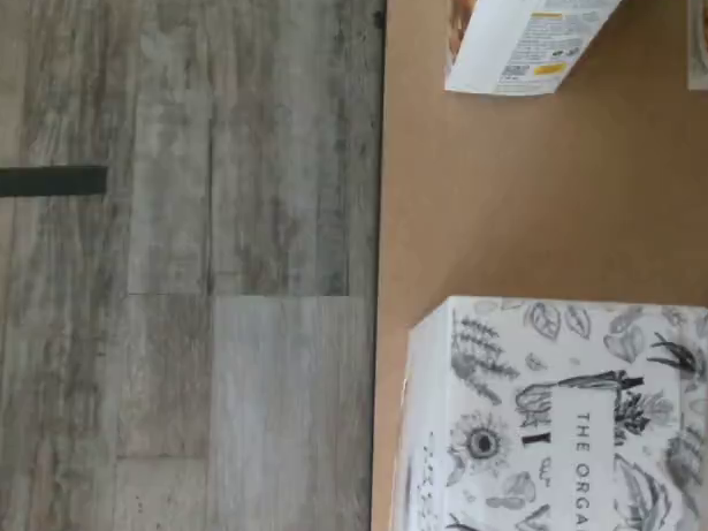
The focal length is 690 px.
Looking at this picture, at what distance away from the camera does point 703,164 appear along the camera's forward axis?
36.0 centimetres

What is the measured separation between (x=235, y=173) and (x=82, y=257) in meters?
0.106

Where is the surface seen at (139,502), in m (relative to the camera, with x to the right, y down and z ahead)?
(-0.125, 0.139, 0.409)

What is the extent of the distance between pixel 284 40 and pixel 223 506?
0.951 ft

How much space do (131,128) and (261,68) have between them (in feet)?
0.295

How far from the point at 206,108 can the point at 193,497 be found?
0.237 m

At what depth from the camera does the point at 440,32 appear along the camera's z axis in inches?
14.70

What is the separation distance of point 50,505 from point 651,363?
36.8cm

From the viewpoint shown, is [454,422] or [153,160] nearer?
[454,422]

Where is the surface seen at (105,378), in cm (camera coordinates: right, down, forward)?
(-14.9, 6.8, 42.0)

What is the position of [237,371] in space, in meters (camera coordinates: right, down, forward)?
(-0.070, 0.064, 0.420)

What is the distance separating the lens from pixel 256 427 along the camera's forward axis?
0.415 meters

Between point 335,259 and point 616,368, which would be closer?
point 616,368

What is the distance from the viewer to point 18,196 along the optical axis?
43.8 cm

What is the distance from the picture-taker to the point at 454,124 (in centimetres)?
36.5

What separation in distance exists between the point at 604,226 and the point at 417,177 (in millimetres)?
100

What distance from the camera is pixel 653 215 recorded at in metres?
0.357

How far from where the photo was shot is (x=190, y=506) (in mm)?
408

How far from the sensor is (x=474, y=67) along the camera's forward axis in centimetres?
33.2

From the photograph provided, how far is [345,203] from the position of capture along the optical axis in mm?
436

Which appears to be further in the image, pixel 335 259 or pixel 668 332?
pixel 335 259
